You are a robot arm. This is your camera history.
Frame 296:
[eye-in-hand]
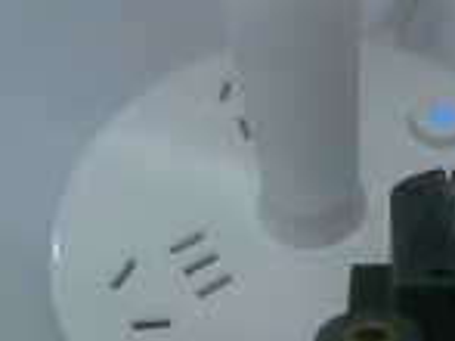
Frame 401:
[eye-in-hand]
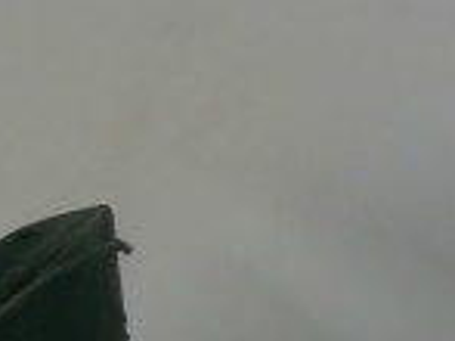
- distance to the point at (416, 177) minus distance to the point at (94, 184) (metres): -0.034
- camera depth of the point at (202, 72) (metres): 0.233
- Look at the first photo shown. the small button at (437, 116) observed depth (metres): 0.162
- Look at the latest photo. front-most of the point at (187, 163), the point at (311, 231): point at (311, 231)
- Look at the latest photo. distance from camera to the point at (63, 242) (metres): 0.078
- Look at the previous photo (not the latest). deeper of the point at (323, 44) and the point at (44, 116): point at (44, 116)
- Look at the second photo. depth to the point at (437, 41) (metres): 0.212
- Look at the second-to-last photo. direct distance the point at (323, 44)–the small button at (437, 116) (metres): 0.069
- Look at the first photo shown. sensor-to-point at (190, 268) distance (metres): 0.147
